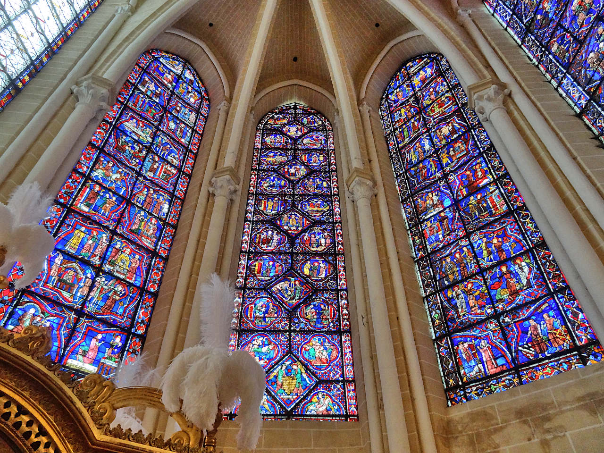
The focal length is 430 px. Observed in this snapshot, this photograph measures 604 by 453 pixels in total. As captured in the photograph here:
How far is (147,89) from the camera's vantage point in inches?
321

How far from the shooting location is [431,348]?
17.6ft

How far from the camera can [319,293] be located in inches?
254

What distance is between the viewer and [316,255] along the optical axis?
6.98 meters

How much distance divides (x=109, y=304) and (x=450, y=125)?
616 centimetres

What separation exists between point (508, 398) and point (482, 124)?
3799 millimetres

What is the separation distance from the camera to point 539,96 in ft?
19.6

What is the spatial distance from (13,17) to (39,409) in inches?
234

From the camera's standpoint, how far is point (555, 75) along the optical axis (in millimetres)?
6273

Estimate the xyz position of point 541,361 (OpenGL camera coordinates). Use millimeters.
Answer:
(2475, -1395, -4449)

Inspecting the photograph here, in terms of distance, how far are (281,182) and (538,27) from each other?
4.98 m

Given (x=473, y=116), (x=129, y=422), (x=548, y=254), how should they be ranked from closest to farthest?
1. (x=129, y=422)
2. (x=548, y=254)
3. (x=473, y=116)

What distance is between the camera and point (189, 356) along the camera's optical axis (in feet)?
7.90

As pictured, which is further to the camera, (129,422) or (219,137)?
(219,137)

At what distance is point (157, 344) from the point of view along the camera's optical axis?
5137 millimetres

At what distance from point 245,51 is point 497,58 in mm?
5376

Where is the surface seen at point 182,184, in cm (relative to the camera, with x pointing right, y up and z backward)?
(-208, 73, -746)

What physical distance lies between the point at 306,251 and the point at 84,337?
3.45 m

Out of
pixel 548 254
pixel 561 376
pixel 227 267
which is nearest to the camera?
pixel 561 376

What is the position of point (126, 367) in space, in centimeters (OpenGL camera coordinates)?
(-113, -91, -276)

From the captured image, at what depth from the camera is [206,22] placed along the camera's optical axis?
955 cm

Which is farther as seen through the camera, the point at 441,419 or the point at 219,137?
the point at 219,137

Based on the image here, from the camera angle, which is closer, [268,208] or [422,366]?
[422,366]
